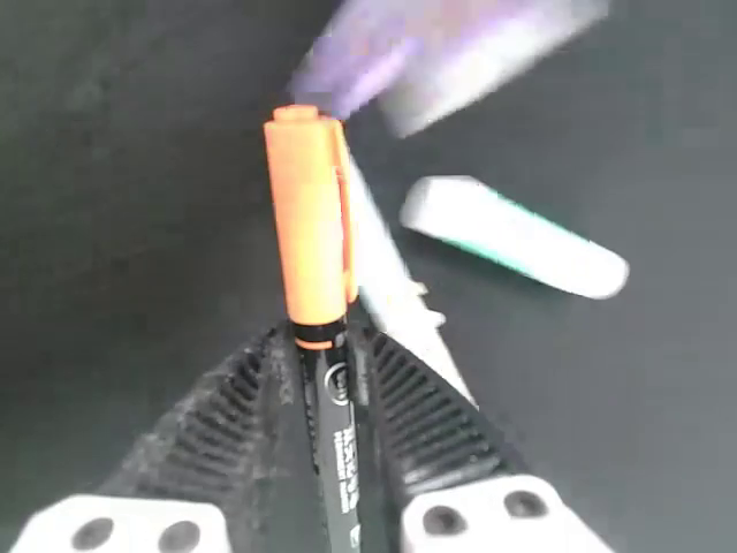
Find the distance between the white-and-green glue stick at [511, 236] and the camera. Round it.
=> 20cm
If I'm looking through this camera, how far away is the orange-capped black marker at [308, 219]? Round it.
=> 11cm
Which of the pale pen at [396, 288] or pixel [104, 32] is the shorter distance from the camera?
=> Pixel [104, 32]
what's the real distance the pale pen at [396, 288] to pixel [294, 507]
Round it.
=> 9cm
